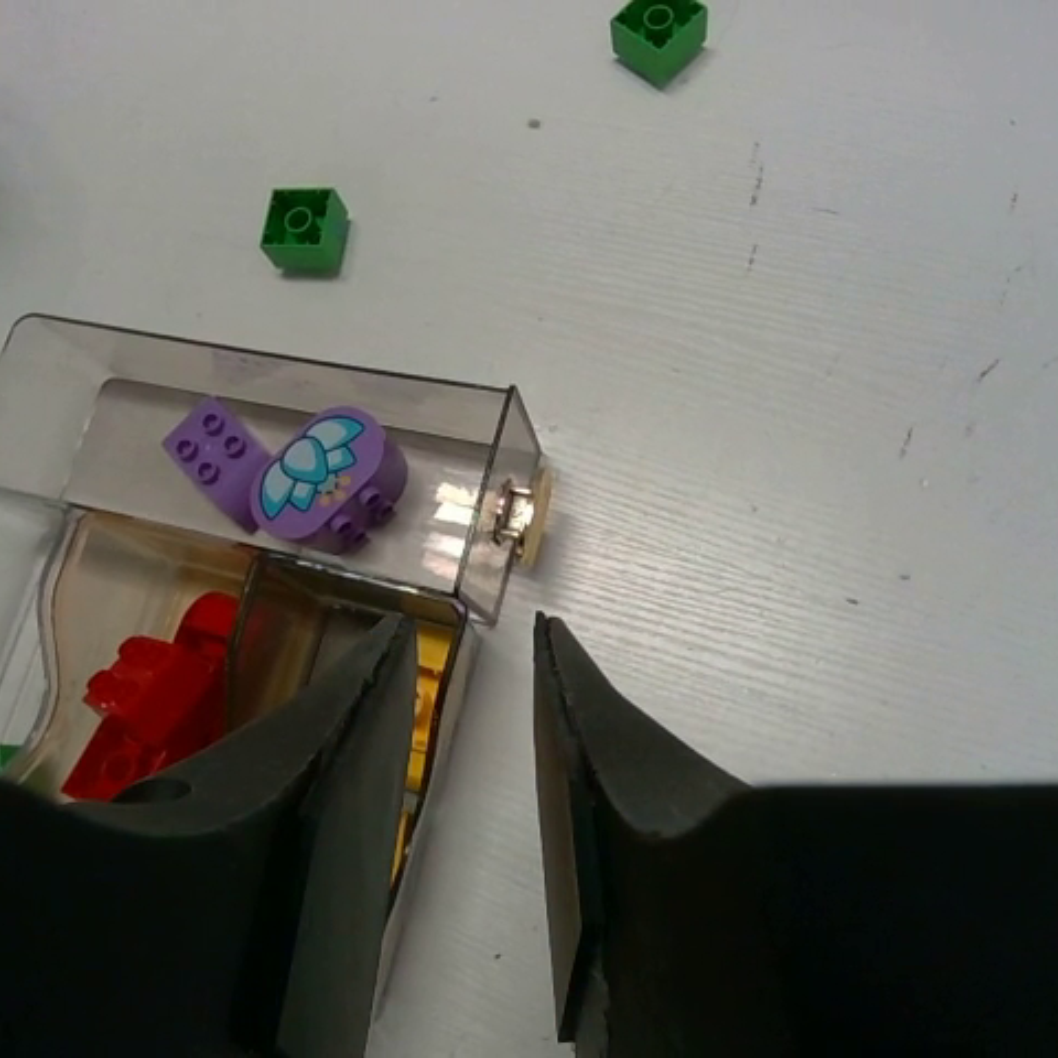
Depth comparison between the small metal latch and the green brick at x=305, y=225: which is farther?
As for the small metal latch and the green brick at x=305, y=225, the farther away is the green brick.

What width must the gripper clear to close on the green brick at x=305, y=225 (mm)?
Edge to edge, the green brick at x=305, y=225 spans 38 millimeters.

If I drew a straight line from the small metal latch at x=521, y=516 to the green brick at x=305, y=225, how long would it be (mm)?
The distance of the small metal latch at x=521, y=516 from the green brick at x=305, y=225 is about 184 millimeters.

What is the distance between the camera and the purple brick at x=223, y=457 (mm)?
The purple brick at x=223, y=457 lies at roughly 376 millimeters from the camera.

